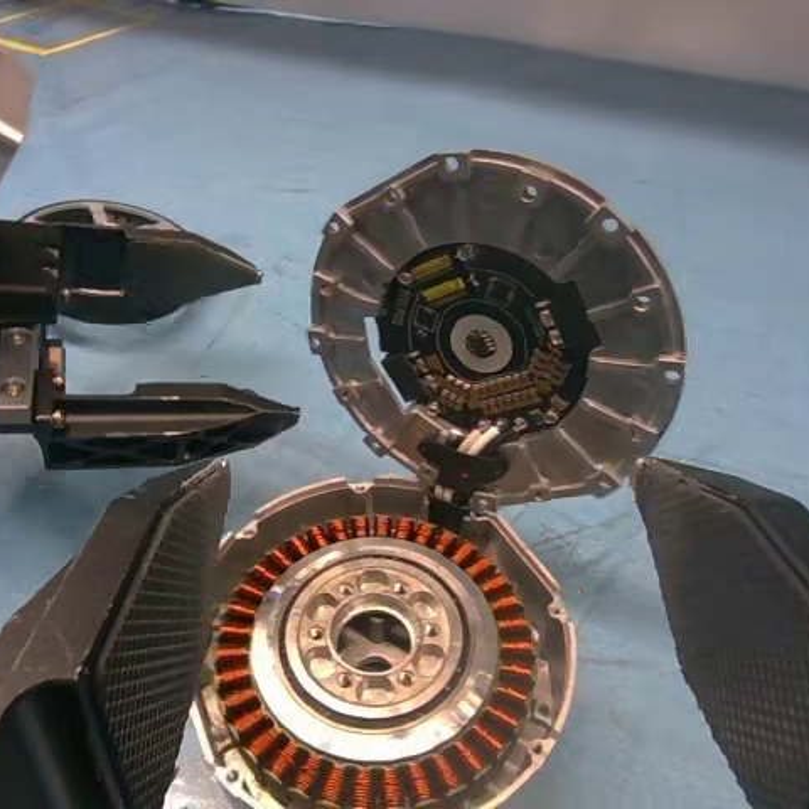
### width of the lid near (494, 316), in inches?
My estimate is 3.5 in.

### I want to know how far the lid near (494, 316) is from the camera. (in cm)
Its depth is about 16.0 cm.

